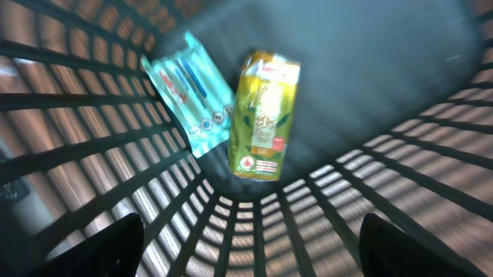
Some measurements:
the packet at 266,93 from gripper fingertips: 19.0 cm.
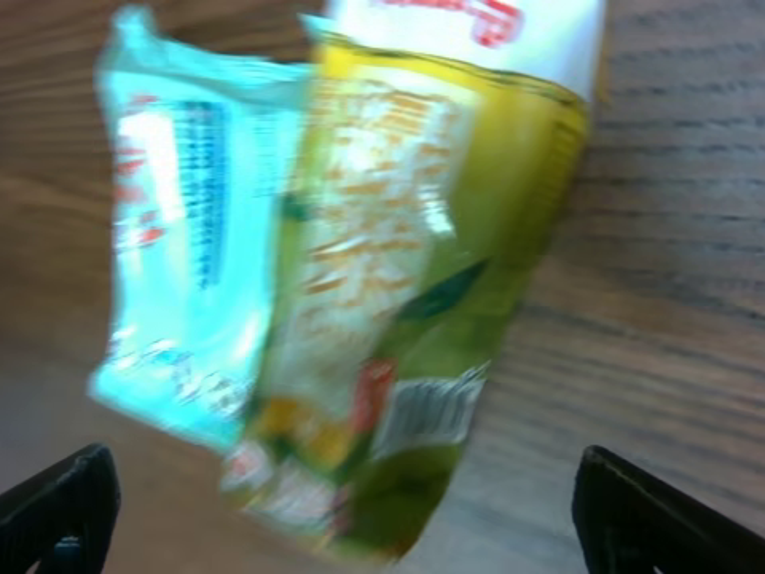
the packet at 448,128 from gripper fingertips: 6.8 cm.
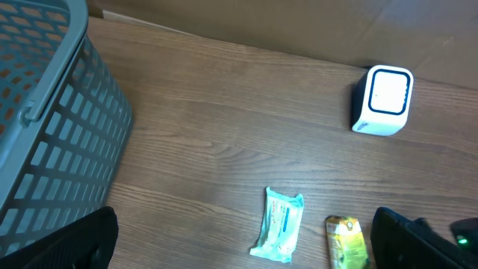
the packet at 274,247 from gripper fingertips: 37.8 cm.
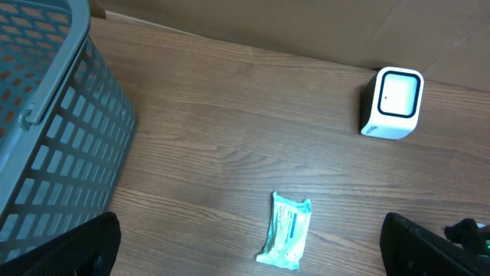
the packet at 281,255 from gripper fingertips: 37.9 cm.
